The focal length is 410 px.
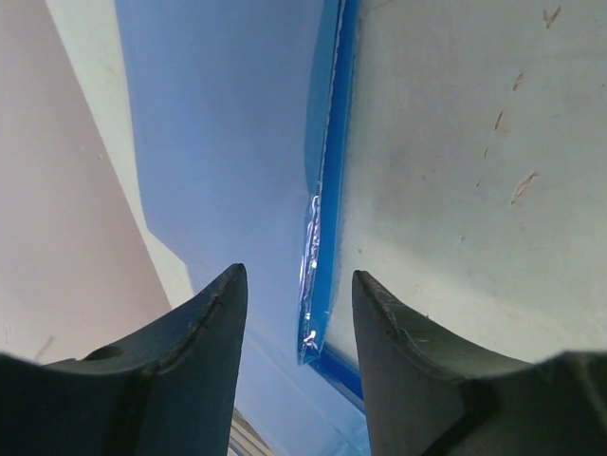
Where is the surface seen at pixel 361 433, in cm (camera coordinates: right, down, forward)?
(3.1, 11.0, 21.7)

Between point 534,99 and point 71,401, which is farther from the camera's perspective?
point 534,99

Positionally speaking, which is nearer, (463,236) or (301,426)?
(463,236)

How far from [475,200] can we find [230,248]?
0.532 feet

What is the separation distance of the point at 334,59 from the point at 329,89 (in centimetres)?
1.1

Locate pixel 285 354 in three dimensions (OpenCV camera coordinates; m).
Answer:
(-0.012, 0.079, 0.254)

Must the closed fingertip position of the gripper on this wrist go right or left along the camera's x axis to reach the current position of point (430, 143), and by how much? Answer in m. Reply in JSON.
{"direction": "right", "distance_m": 0.043}

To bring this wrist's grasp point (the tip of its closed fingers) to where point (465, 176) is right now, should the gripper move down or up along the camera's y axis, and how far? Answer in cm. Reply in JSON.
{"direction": "up", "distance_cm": 3.4}

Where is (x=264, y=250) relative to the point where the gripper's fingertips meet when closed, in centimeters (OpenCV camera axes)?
(-1.9, -0.6, 7.7)

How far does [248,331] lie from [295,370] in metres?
0.048

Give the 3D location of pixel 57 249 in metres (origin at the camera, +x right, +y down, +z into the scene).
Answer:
(-0.252, 0.022, 0.413)

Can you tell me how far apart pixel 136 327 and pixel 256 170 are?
0.361 metres

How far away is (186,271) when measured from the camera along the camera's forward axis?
33.4 cm

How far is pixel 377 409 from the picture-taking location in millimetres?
96

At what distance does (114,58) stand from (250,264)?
6.58 inches

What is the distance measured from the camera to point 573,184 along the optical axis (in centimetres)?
10.6

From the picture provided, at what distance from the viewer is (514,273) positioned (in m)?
0.128

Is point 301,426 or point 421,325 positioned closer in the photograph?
point 421,325

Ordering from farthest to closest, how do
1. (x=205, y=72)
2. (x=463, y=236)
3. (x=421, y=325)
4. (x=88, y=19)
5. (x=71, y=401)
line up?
1. (x=88, y=19)
2. (x=205, y=72)
3. (x=463, y=236)
4. (x=421, y=325)
5. (x=71, y=401)

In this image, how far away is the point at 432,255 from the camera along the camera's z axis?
0.487ft

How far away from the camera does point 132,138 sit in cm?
30.5

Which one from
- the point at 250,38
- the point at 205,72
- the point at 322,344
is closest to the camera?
the point at 250,38

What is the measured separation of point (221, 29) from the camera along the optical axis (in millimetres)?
177

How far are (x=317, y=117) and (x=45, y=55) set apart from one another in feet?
1.192

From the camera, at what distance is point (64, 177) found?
1.339 ft

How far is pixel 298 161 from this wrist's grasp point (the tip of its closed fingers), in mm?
53

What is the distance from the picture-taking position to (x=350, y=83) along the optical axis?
14.1 cm
